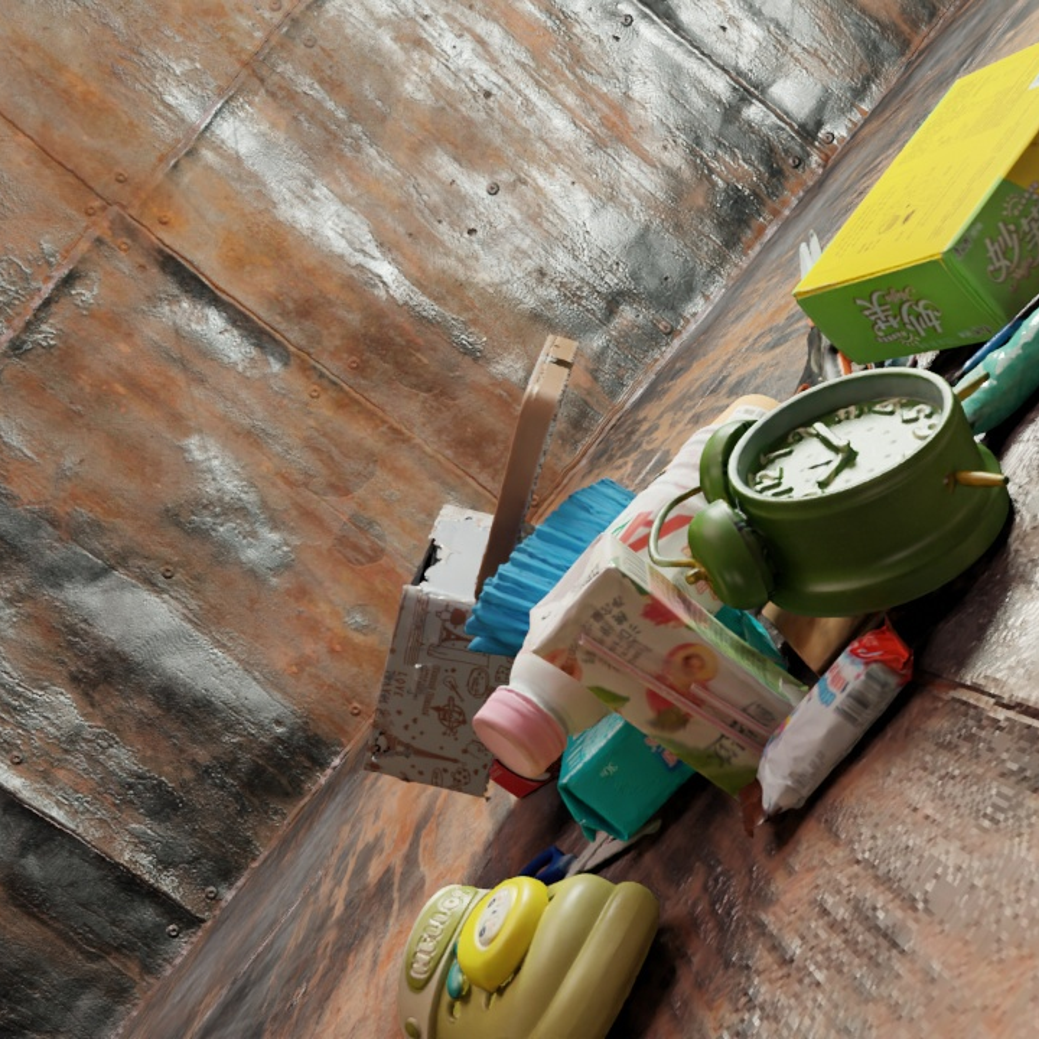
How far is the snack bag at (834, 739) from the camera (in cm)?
52.0
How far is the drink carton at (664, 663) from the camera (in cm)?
56.3
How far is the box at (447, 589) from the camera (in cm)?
83.3
